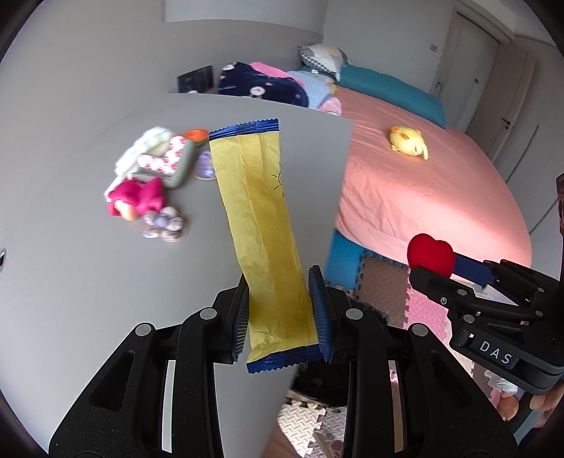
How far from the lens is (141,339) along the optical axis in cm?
5.4

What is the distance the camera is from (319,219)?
0.218 m

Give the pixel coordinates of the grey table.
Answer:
(71,197)

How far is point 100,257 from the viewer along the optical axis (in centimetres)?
15.9

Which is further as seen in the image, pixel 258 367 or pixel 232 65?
pixel 232 65

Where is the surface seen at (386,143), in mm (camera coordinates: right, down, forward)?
(519, -405, 940)

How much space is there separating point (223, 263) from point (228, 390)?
0.104 m

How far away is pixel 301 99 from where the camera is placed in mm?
574

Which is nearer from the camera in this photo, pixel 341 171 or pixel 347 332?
pixel 347 332

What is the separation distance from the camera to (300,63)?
4.840ft

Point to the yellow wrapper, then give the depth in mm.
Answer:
(261, 211), 107 mm

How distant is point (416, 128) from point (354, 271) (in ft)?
3.567

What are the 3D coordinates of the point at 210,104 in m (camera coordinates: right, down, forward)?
(-0.152, -0.256, 0.392)

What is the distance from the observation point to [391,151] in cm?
89.0

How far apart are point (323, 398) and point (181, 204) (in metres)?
0.640

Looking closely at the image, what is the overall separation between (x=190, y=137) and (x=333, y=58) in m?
1.808

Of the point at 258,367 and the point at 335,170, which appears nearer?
the point at 258,367

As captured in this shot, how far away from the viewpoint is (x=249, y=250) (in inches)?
3.92

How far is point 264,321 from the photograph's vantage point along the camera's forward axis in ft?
0.301
